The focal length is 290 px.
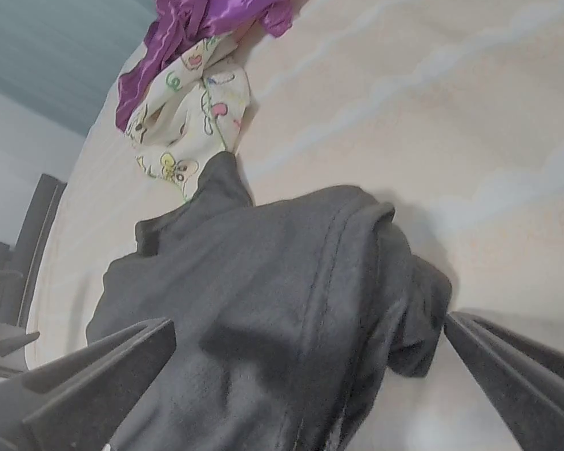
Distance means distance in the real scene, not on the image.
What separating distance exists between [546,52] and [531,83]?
19 mm

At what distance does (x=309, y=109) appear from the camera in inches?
7.29

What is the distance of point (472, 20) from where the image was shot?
114mm

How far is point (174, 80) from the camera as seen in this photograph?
0.239 meters

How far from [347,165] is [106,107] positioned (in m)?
1.298

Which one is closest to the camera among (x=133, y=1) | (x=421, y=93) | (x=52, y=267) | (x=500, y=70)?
(x=500, y=70)

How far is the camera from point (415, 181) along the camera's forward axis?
0.121 metres

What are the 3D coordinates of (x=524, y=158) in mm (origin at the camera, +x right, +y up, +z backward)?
(92, 22, -90)

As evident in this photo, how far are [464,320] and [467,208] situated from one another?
0.145 feet

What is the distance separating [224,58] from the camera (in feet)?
0.976

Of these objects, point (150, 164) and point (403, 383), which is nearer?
point (403, 383)

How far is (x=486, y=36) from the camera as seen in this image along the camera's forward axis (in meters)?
0.108

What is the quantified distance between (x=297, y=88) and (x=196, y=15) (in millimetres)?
153

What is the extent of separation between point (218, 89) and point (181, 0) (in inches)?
5.44

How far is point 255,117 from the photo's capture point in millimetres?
229

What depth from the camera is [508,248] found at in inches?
3.49

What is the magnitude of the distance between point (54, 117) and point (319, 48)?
2793 millimetres

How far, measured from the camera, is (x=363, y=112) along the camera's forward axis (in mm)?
152

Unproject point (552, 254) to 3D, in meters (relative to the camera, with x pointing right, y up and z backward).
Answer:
(0.090, -0.014, -0.077)

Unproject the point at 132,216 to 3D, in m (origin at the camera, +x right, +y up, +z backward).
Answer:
(-0.192, 0.007, -0.360)

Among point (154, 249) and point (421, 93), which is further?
point (154, 249)

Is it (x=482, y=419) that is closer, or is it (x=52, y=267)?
(x=482, y=419)

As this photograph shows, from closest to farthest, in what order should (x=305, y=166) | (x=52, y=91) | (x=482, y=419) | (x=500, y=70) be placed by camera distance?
(x=482, y=419) → (x=500, y=70) → (x=305, y=166) → (x=52, y=91)
